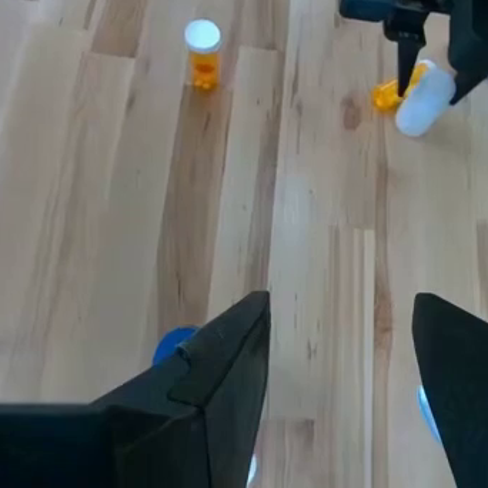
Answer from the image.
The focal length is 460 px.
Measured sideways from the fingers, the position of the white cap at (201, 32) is 93 mm to the left.
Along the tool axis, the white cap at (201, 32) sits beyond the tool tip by 288 mm.
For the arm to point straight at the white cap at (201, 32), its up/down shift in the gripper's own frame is 81 mm up.
